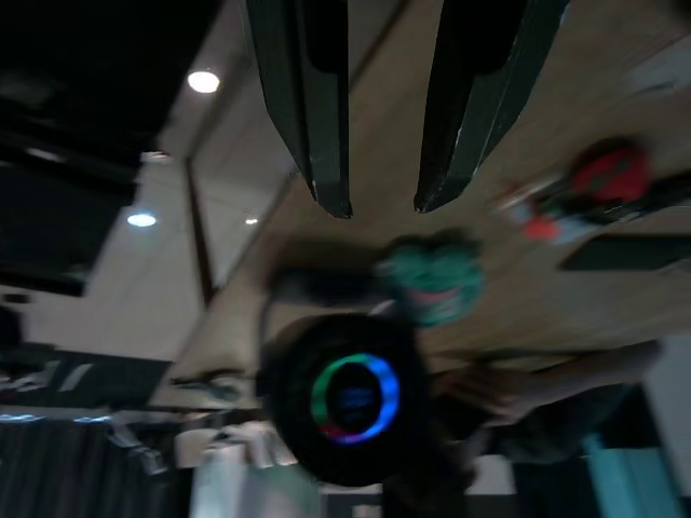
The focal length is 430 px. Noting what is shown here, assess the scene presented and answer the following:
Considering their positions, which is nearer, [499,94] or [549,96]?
[499,94]

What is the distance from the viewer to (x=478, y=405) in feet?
2.20

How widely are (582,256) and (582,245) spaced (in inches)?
0.90

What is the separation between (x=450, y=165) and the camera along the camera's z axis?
8.2cm

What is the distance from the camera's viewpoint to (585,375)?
2.425 feet

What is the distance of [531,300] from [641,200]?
23.0cm

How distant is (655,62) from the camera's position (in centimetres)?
18.6

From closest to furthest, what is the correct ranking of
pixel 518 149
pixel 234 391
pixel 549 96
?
1. pixel 549 96
2. pixel 518 149
3. pixel 234 391

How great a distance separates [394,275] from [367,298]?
1.78 inches

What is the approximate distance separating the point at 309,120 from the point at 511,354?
71.9 centimetres

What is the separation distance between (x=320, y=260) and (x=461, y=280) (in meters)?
0.12

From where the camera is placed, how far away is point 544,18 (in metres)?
0.06

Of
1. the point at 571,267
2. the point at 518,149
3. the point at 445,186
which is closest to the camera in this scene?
the point at 445,186

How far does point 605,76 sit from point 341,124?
0.18 m

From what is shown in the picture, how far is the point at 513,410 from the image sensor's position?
677 mm

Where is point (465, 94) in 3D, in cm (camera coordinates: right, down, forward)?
(1.9, -2.7, 6.8)

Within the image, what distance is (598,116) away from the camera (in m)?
0.22

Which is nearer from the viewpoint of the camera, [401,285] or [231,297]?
[401,285]

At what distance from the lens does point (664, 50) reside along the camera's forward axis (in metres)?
0.18

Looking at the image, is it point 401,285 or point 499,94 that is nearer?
point 499,94

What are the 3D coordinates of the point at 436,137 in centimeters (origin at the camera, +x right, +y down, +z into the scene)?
(1.8, -2.6, 8.7)

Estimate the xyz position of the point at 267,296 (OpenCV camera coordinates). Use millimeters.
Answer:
(-76, 29, 429)

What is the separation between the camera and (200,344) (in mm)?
577
